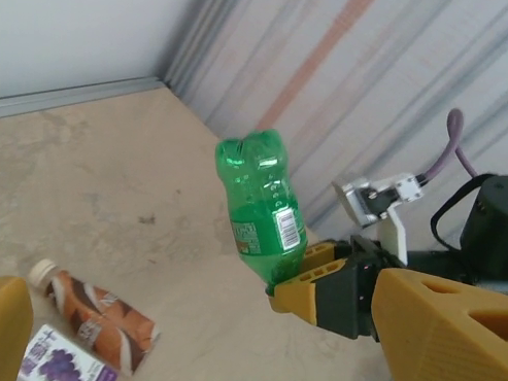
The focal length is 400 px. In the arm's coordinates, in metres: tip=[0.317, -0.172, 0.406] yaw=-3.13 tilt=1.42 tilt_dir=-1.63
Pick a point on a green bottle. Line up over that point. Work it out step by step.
Green bottle: at (263, 213)
Spot straight below the gripper: below the image
Gap right in the image ~ 0.120 m
Gap up in the image ~ 0.182 m
Image right, in the arm's axes = (cos(yaw), sin(yaw)) = (cos(-3.13), sin(-3.13)) = (-1.000, -0.012)
Image up, in the arm's axes = (-sin(yaw), cos(yaw)) = (0.012, -1.000)
Move = gap right * image right + gap up * image up = 0.120 * (-1.000, -0.012) + 0.182 * (0.012, -1.000) = (-0.118, -0.183) m
Target = tip + move = (0.317, -0.172) + (-0.118, -0.183) = (0.199, -0.355) m
Distance to move = sqrt((-0.118)**2 + (-0.183)**2) = 0.218 m
Lined up before the move (within 0.02 m)? 0.218 >= 0.02, so no
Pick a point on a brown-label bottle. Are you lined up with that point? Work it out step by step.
Brown-label bottle: at (91, 304)
Spot straight below the gripper: below the image
Gap right in the image ~ 0.038 m
Gap up in the image ~ 0.196 m
Image right, in the arm's axes = (cos(yaw), sin(yaw)) = (cos(-3.13), sin(-3.13)) = (-1.000, -0.012)
Image up, in the arm's axes = (-sin(yaw), cos(yaw)) = (0.012, -1.000)
Move = gap right * image right + gap up * image up = 0.038 * (-1.000, -0.012) + 0.196 * (0.012, -1.000) = (-0.036, -0.196) m
Target = tip + move = (0.317, -0.172) + (-0.036, -0.196) = (0.281, -0.368) m
Distance to move = sqrt((-0.036)**2 + (-0.196)**2) = 0.199 m
Lined up (within 0.02 m)? 0.199 >= 0.02, so no
